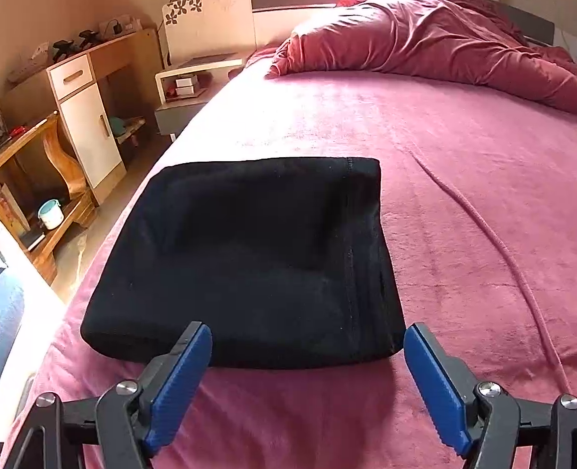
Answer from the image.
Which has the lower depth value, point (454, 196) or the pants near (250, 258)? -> The pants near (250, 258).
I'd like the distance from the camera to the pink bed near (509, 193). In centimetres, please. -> 38.1 cm.
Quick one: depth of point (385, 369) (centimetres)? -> 23.0 cm.
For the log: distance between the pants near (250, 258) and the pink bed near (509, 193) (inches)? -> 15.8 in.
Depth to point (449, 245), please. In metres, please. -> 0.319 m.
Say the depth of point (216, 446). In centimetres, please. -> 19.8 cm.
